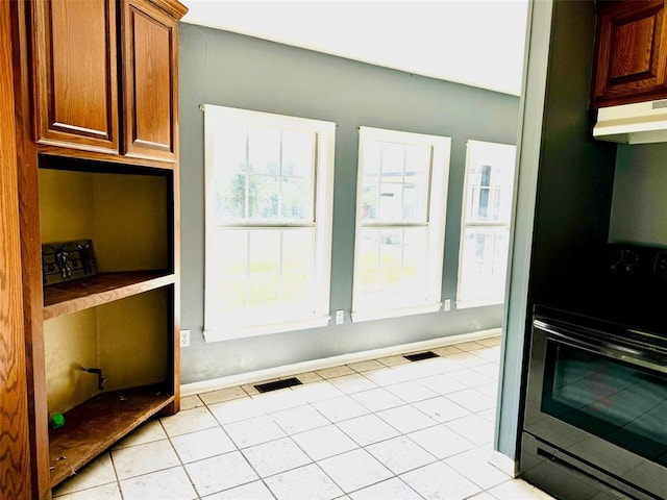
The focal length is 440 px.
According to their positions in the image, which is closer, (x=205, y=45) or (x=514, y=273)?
(x=514, y=273)

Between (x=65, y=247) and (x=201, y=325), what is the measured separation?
1.02 m

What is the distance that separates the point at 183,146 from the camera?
112 inches

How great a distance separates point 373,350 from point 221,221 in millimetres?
1754

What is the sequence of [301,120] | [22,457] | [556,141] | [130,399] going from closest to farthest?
1. [22,457]
2. [556,141]
3. [130,399]
4. [301,120]

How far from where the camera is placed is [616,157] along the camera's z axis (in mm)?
2354

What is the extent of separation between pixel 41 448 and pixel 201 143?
75.1 inches

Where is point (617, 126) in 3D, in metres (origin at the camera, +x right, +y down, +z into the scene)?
(1.33, -0.58, 2.05)

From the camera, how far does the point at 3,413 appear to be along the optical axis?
164 cm

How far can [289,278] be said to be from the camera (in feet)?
11.2

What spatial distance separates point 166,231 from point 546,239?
7.47 feet

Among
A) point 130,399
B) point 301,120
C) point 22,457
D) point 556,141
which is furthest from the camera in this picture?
point 301,120

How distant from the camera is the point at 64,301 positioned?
192 centimetres

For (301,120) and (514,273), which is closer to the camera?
(514,273)

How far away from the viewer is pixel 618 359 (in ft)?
5.73

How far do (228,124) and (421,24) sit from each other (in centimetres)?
142

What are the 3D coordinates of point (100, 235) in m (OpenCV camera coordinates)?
(-1.43, -0.09, 2.67)

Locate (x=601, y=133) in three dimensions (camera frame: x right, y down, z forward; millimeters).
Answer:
(1307, -566, 2127)

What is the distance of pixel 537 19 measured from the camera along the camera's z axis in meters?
2.05

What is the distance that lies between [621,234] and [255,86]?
244cm

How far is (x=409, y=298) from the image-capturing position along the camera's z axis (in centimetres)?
407

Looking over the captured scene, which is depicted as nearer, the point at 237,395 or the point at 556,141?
the point at 556,141

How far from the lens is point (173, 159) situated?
2527 millimetres
